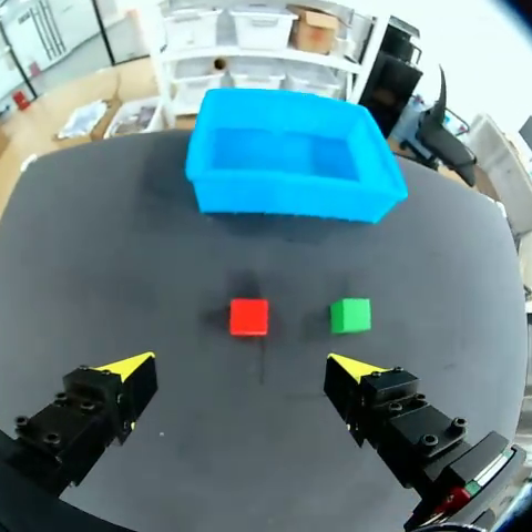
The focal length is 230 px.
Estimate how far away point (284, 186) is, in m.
0.21
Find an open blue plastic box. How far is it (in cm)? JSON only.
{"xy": [292, 194], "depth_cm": 22.1}
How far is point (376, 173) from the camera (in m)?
0.24
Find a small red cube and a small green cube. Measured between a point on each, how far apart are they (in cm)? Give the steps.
Small red cube: at (249, 317), depth ≈ 19.6 cm
Small green cube: at (351, 316), depth ≈ 19.7 cm
Gap in the image plane ≈ 9.6 cm
Depth gap = 19.7 - 19.6 = 0.1 cm
Straight-line distance = √(gap in the image plane² + depth gap²) = √(9.6² + 0.1²) = 9.6 cm
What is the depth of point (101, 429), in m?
0.05
